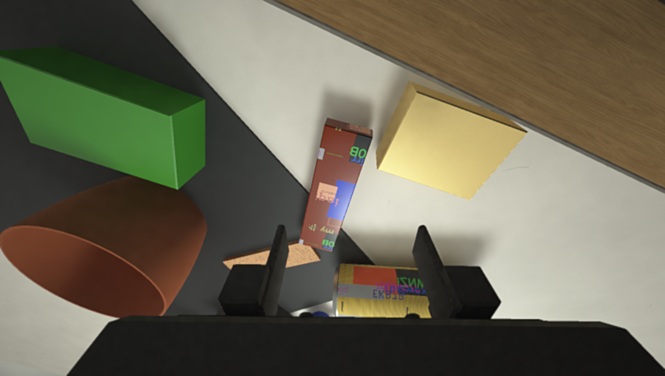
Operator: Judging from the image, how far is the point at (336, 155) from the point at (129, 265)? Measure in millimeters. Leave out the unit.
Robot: 254
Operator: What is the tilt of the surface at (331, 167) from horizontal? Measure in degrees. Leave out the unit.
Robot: 0
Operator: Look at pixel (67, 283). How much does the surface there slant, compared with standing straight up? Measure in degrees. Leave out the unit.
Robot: 1
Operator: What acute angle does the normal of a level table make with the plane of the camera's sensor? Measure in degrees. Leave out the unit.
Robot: 54
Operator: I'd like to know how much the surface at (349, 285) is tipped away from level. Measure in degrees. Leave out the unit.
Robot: 70
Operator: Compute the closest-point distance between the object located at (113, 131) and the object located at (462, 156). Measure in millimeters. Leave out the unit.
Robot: 131
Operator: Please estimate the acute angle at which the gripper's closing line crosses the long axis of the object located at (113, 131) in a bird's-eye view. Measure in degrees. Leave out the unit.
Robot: 19
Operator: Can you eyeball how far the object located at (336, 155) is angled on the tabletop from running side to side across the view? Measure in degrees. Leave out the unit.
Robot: 77
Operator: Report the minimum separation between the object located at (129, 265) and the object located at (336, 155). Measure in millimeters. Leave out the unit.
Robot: 96
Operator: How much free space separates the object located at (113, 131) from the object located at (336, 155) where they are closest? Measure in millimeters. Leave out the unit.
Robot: 89
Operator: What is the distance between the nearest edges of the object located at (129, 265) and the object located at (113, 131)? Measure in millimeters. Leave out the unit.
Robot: 26
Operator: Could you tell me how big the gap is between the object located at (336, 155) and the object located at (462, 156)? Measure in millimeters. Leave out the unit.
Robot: 8
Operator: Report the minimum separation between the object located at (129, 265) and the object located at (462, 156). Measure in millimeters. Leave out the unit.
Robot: 173
